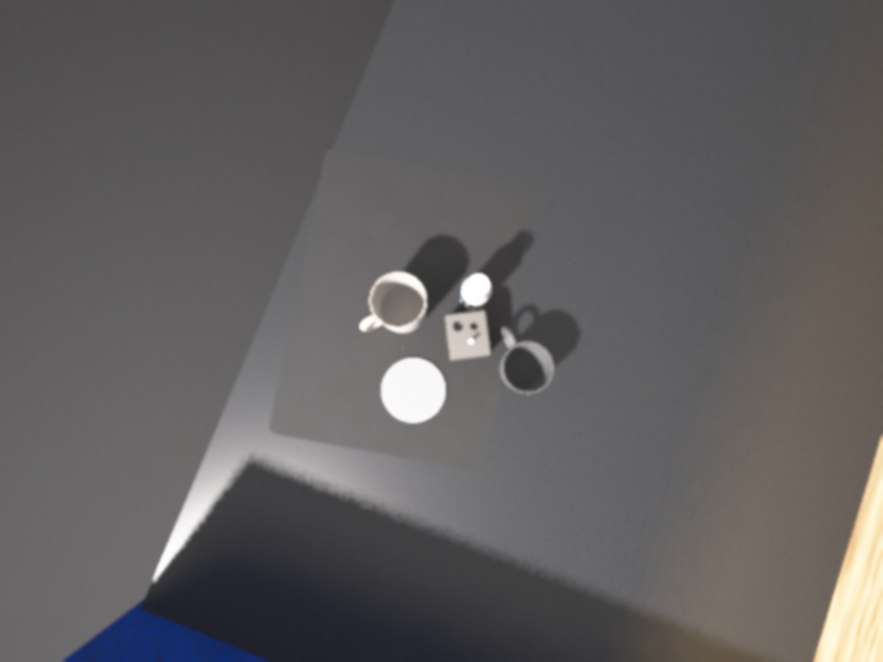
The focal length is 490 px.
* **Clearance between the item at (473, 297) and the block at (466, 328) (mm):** 10
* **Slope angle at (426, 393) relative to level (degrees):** 0
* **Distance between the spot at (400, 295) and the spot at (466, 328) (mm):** 133
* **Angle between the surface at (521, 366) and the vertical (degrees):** 90
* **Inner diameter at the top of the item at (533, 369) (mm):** 72
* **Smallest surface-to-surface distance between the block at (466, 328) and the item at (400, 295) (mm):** 31
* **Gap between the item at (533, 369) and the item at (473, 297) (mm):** 47
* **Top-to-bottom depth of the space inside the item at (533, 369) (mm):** 68
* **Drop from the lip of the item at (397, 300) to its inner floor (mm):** 93
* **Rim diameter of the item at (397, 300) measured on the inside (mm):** 78
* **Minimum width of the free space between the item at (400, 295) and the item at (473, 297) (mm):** 55
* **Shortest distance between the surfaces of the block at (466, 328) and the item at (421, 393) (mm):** 25
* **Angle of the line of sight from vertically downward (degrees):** 5
